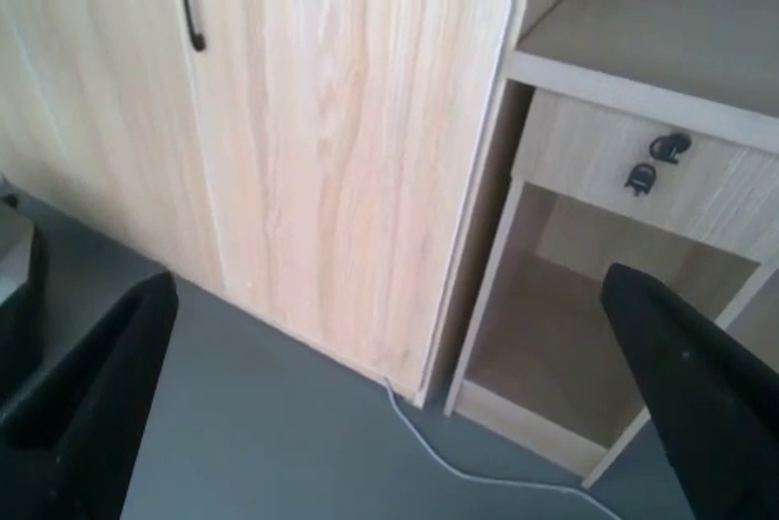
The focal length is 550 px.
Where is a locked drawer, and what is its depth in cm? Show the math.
Location: (719, 192)
Edges: (669, 230), (696, 134)
Size in pixels = sqrt((696 - 669)^2 + (230 - 134)^2) = 100 px
Physical size: about 9.9 cm
Depth = focal length * physical size / size in pixels = 550 * 9.9 / 100 = 54.5 cm
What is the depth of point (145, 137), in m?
0.890
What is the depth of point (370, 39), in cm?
58.4
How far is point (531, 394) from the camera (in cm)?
91.0
